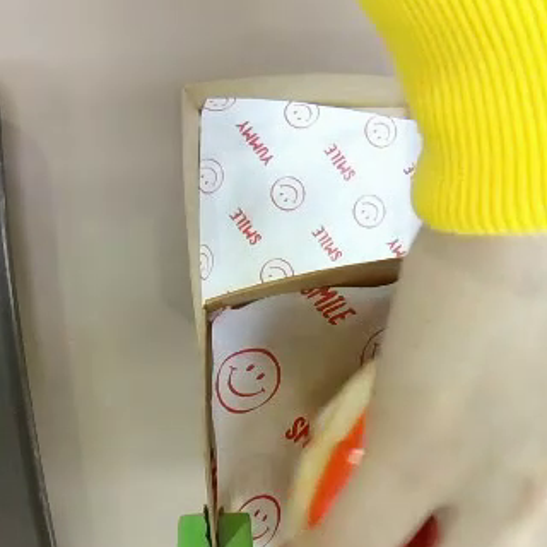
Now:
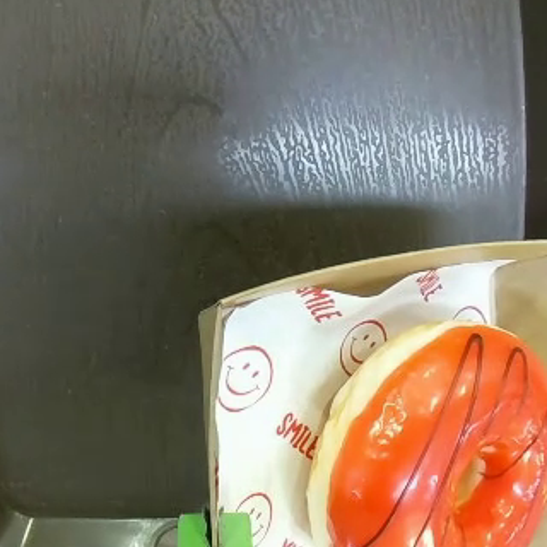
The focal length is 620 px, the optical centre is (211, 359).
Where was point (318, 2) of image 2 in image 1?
out of view
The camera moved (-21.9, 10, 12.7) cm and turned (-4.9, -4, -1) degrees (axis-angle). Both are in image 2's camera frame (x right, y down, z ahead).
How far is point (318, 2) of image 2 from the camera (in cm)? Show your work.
Same point in image 1: out of view, so can't triangulate
Estimated depth ~ 20.9 cm
